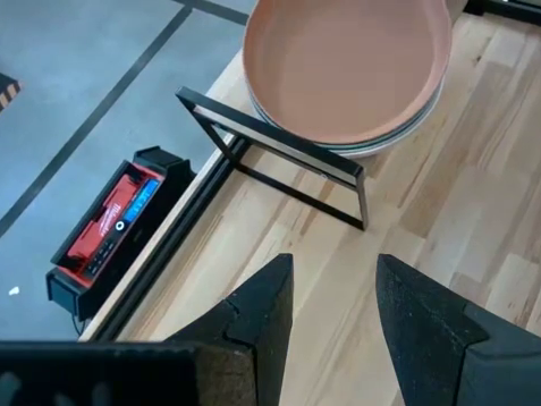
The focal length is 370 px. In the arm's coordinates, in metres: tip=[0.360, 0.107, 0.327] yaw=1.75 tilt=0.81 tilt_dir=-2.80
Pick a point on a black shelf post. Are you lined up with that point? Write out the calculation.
Black shelf post: pixel (282, 183)
Going straight down, the gripper lands at: (368, 353)
Error right in the image ~ -0.100 m
Error up in the image ~ 0.219 m
Image right, in the arm's axes = (cos(yaw), sin(yaw)) = (cos(1.75), sin(1.75)) = (-0.178, 0.984)
Image up, in the arm's axes = (-sin(yaw), cos(yaw)) = (-0.984, -0.178)
Move = error right * image right + error up * image up = -0.100 * (-0.178, 0.984) + 0.219 * (-0.984, -0.178) = (-0.198, -0.137) m
Target = tip + move = (0.360, 0.107) + (-0.198, -0.137) = (0.162, -0.030) m
Length of the move = sqrt((-0.198)**2 + (-0.137)**2) = 0.241 m
Lined up (within 0.02 m)? 0.241 >= 0.02, so no
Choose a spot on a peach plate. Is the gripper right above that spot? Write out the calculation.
Peach plate: pixel (344, 61)
Going straight down, the gripper lands at: (368, 353)
Error right in the image ~ 0.000 m
Error up in the image ~ 0.246 m
Image right, in the arm's axes = (cos(yaw), sin(yaw)) = (cos(1.75), sin(1.75)) = (-0.178, 0.984)
Image up, in the arm's axes = (-sin(yaw), cos(yaw)) = (-0.984, -0.178)
Move = error right * image right + error up * image up = 0.000 * (-0.178, 0.984) + 0.246 * (-0.984, -0.178) = (-0.242, -0.044) m
Target = tip + move = (0.360, 0.107) + (-0.242, -0.044) = (0.118, 0.063) m
Length of the move = sqrt((-0.242)**2 + (-0.044)**2) = 0.246 m
Lined up (within 0.02 m)? 0.246 >= 0.02, so no
